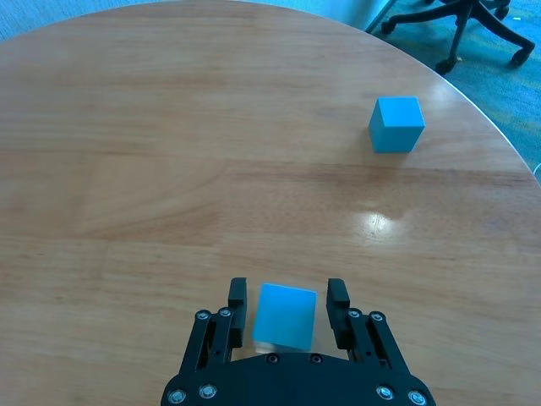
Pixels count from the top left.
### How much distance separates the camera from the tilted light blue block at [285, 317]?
0.17 m.

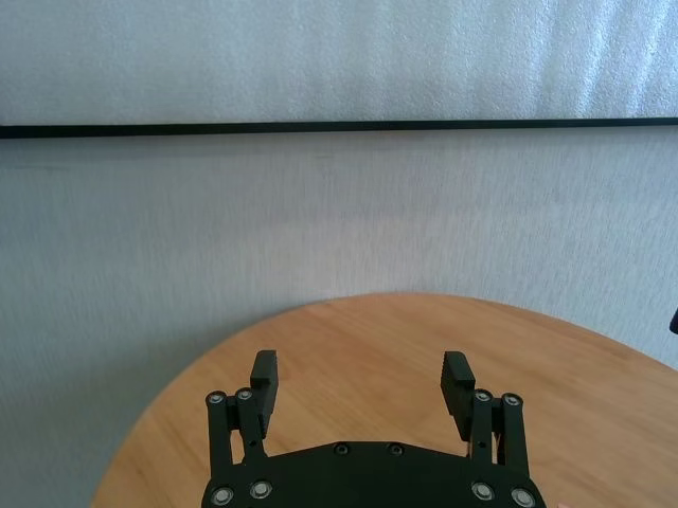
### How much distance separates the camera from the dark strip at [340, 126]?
0.48 m.

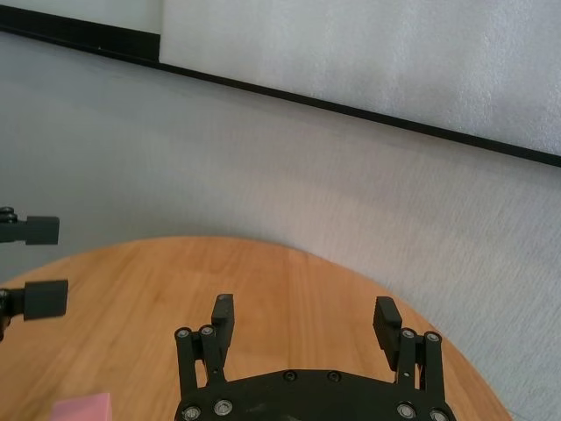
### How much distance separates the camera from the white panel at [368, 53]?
0.43 m.

